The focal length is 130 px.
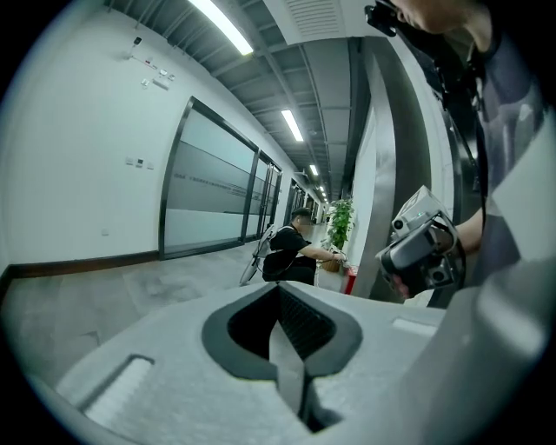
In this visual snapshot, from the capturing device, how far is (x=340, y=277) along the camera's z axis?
2388mm

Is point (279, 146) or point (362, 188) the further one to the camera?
point (279, 146)

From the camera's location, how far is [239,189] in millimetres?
3048

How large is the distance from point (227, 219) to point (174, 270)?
158.4cm

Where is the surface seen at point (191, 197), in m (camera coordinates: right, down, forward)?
(-1.449, -0.359, 1.996)

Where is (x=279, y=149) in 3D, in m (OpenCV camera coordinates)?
(0.100, -2.537, 4.435)

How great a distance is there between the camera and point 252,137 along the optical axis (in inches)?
119.59

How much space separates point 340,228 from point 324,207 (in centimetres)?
228.1

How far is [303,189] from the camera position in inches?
198.84

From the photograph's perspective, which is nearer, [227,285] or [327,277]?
[227,285]

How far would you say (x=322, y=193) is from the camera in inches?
199.77

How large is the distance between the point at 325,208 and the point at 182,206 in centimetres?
435.6

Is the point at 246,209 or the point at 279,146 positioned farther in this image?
the point at 279,146

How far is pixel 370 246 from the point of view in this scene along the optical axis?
71.0 centimetres

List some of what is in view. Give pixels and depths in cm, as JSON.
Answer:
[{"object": "red panel", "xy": [349, 281], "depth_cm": 104.4}]

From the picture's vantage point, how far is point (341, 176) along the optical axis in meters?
5.06

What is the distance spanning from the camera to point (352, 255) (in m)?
2.27

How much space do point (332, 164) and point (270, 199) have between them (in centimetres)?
265.2
